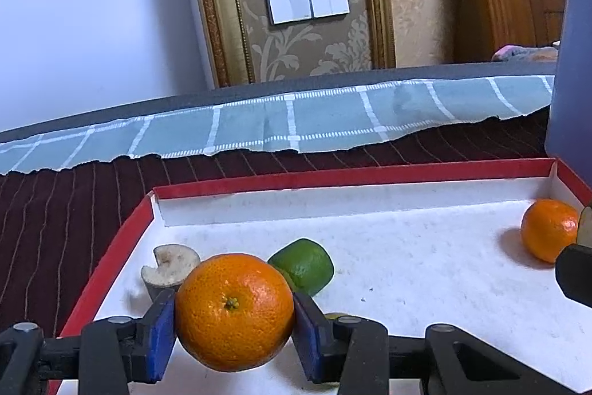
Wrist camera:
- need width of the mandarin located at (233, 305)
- 38 mm
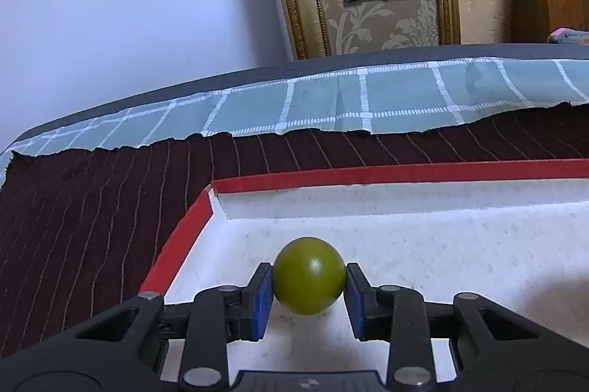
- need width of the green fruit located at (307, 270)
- 30 mm
